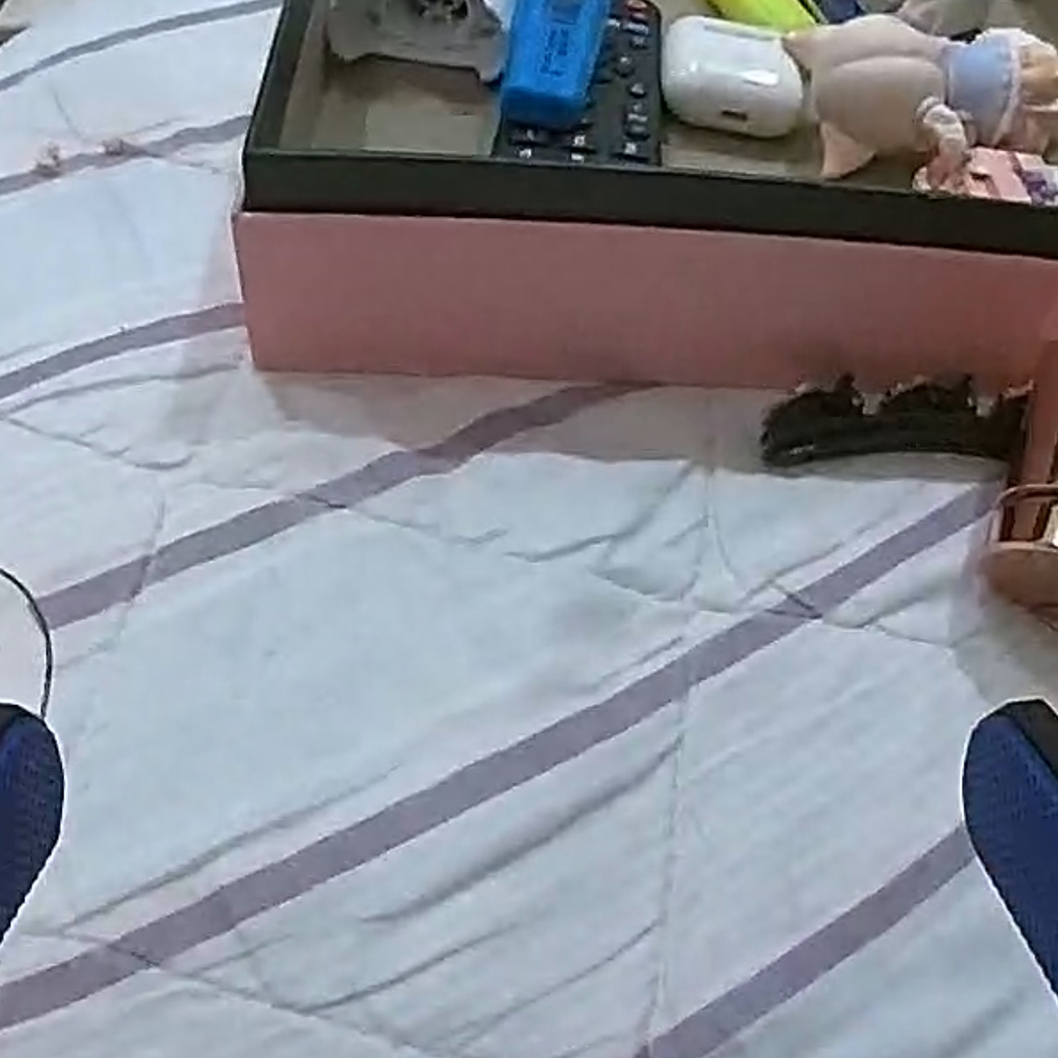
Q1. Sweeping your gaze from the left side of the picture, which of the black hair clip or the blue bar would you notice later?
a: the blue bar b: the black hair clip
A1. b

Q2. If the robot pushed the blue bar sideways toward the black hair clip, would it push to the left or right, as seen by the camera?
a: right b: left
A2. a

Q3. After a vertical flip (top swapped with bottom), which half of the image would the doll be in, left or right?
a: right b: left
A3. a

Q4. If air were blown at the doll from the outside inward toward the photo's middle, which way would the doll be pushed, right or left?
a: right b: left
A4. b

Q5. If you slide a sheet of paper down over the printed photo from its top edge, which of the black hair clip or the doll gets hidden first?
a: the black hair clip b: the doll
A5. b

